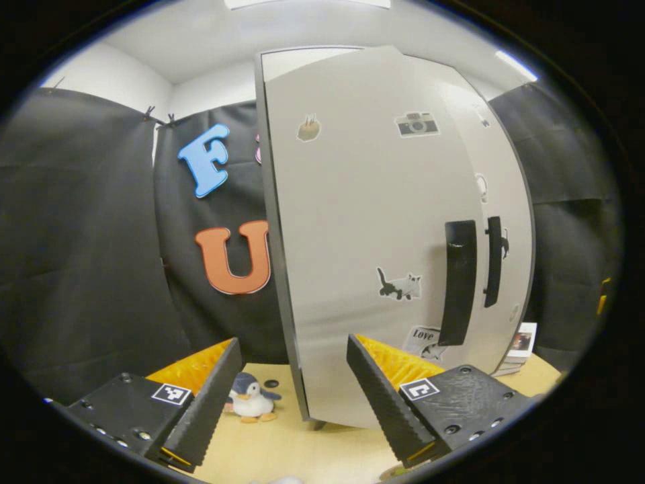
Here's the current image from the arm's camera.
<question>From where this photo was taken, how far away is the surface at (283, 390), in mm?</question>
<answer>about 592 millimetres</answer>
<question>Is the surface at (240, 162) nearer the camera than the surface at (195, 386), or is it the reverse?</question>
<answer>the surface at (195, 386)</answer>
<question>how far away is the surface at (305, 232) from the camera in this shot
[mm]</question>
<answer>about 292 millimetres</answer>
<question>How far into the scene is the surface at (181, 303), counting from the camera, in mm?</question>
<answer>about 796 millimetres</answer>
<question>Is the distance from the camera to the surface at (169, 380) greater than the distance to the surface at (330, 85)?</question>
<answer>nope</answer>
